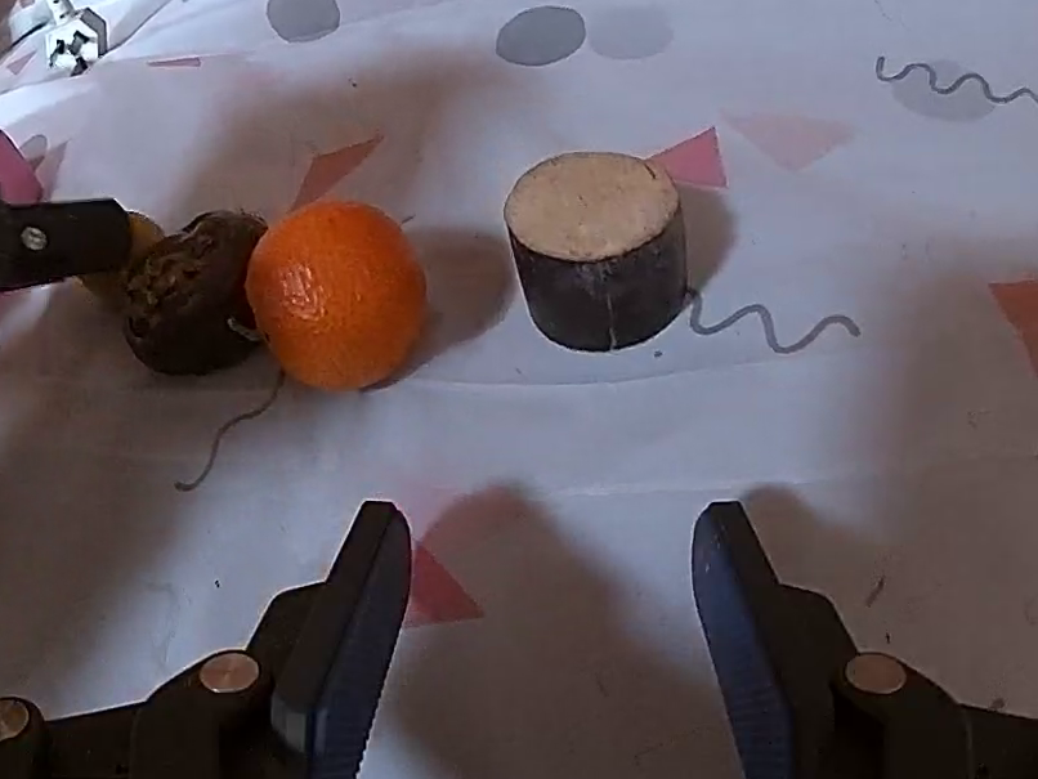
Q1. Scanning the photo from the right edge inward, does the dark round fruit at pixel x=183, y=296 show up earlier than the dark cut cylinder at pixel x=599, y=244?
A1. no

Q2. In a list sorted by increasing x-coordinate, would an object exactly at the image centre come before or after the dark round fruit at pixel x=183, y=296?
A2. after

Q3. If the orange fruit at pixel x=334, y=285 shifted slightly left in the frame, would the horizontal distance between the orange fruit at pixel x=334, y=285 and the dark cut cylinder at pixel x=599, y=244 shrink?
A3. no

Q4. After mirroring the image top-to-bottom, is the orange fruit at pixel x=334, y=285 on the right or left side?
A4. left

